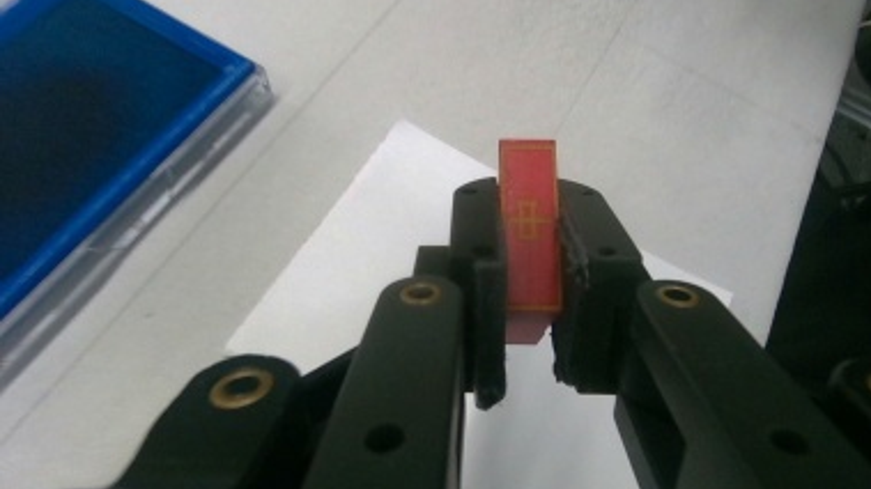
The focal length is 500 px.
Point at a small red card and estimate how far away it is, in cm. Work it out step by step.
Pixel: (529, 237)
Endpoints: (527, 140), (533, 342)
Size in the image = √((533 − 527)² + (342 − 140)²) = 202 px
Real size ≈ 4.4 cm
Depth = focal length × real size ÷ size in the image = 500 × 4.4 ÷ 202 = 10.9 cm
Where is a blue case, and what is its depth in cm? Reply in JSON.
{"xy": [102, 132], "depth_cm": 16.6}
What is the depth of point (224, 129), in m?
0.182
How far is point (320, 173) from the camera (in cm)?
18.7
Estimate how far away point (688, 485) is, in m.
0.063
